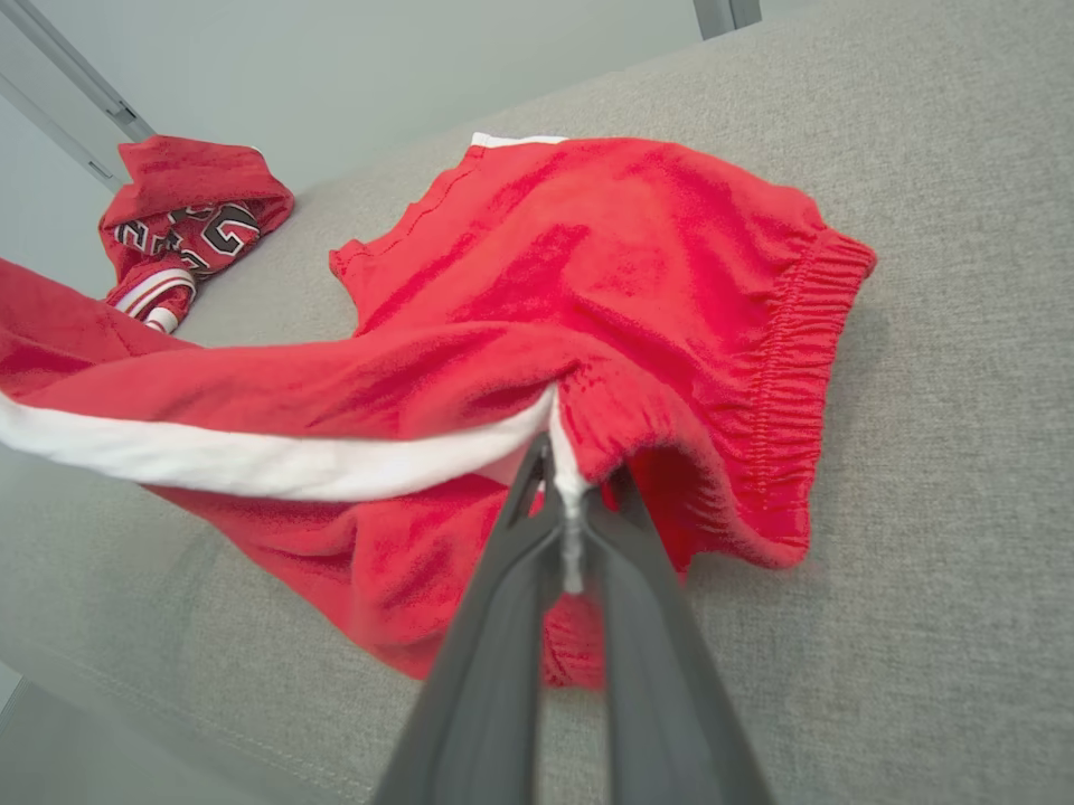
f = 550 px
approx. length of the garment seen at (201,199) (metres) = 0.145
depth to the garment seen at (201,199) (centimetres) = 43.8
